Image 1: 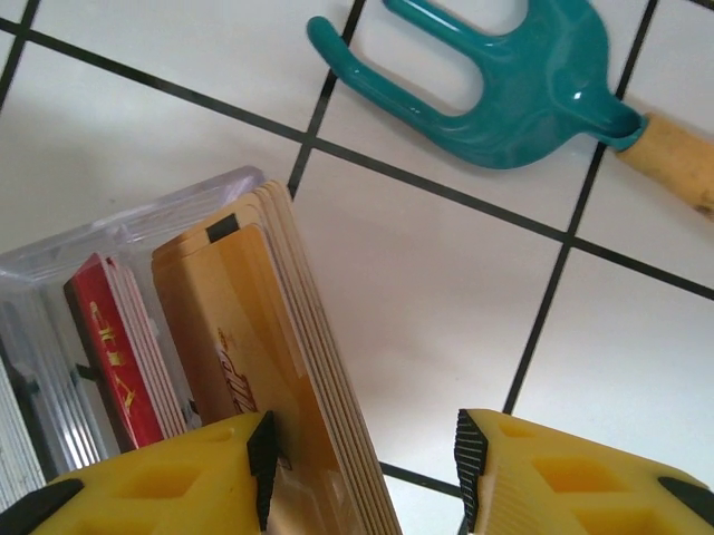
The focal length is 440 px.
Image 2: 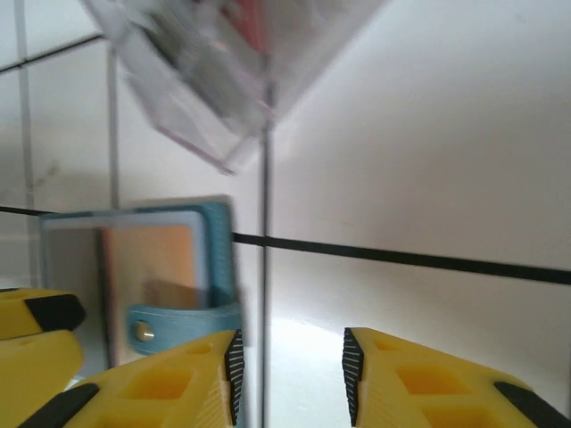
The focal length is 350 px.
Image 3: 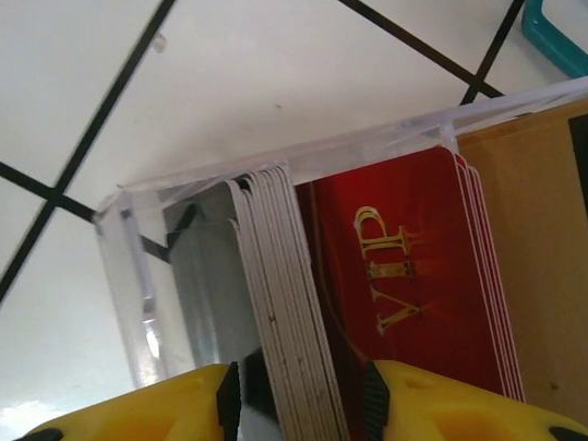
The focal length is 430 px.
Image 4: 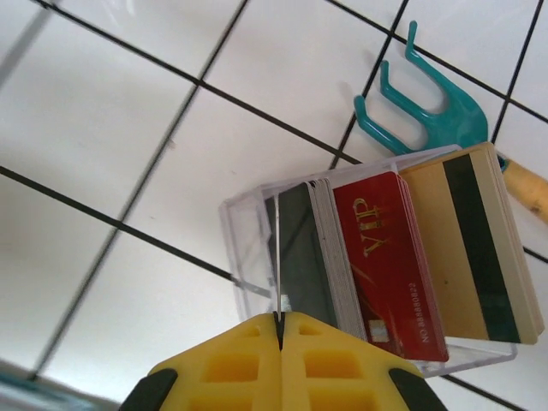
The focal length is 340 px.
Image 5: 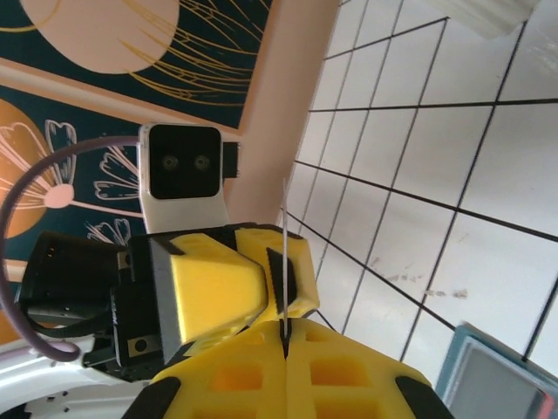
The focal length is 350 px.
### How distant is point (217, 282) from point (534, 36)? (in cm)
approx 33.4 centimeters

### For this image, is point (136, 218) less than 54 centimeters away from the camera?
no

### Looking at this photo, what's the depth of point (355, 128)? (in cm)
I'd say 51.2 centimeters.

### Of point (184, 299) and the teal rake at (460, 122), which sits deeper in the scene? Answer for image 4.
Looks like the teal rake at (460, 122).

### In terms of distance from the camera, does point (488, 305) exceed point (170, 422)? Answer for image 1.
yes

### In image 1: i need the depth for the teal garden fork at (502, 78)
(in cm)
Its depth is about 14.9 centimeters.

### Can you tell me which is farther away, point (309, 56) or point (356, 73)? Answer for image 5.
Probably point (309, 56).

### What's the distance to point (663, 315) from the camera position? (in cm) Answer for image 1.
The depth is 16.3 centimeters.

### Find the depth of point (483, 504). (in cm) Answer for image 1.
Roughly 7.9 centimeters.

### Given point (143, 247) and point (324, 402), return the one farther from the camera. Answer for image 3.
Point (143, 247), it's more distant.

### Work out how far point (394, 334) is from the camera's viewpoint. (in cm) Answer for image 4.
It's about 16.1 centimeters away.

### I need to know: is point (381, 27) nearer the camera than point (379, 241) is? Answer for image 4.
no

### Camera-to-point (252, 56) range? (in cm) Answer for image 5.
It's roughly 68.5 centimeters from the lens.

